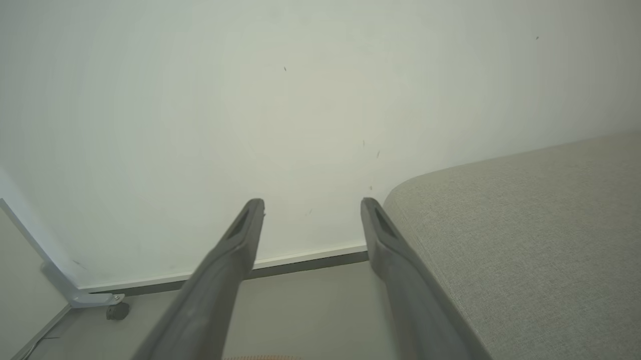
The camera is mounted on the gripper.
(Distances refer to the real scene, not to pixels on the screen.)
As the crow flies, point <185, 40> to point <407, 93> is 49.7 centimeters.
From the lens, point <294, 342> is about 60.1 centimeters away.
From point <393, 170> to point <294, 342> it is 50.4 centimeters.
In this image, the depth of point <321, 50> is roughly 51.9 centimeters.
